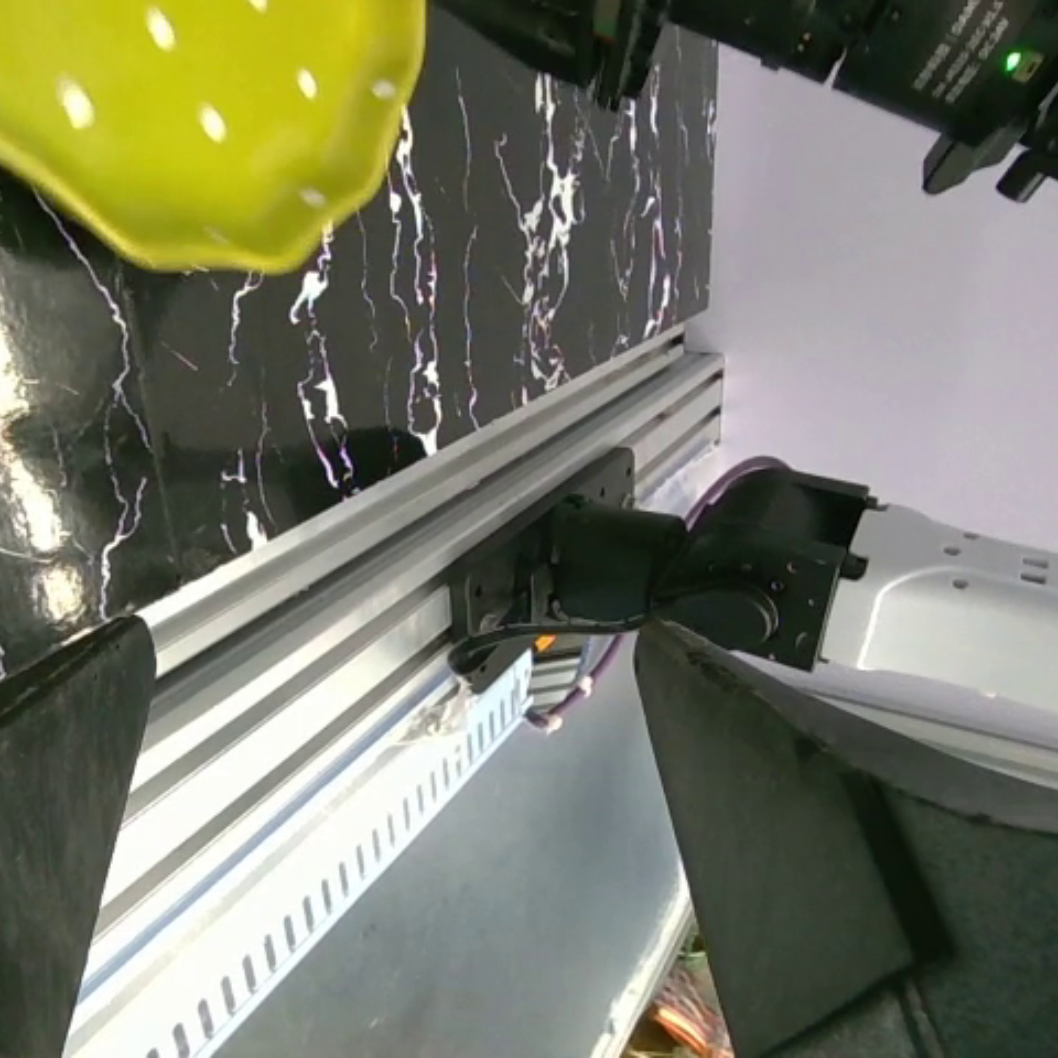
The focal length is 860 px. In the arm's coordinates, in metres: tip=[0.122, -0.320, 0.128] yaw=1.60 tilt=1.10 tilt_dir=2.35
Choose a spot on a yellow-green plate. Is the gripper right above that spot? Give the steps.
Yellow-green plate: pixel (210, 131)
Spot straight below the gripper: (9, 551)
Error right in the image ≈ 0.065 m
Error up in the image ≈ 0.111 m
Image right, in the arm's axes = (cos(yaw), sin(yaw)) = (cos(1.60), sin(1.60)) = (-0.029, 1.000)
Image up, in the arm's axes = (-sin(yaw), cos(yaw)) = (-1.000, -0.029)
Move = error right × image right + error up × image up = 0.065 × (-0.029, 1.000) + 0.111 × (-1.000, -0.029) = (-0.113, 0.062) m
Goal = tip + move = (0.122, -0.320) + (-0.113, 0.062) = (0.009, -0.258) m
Distance to move = √((-0.113)² + 0.062²) = 0.129 m
Lined up (within 0.02 m)? 0.129 ≥ 0.02, so no
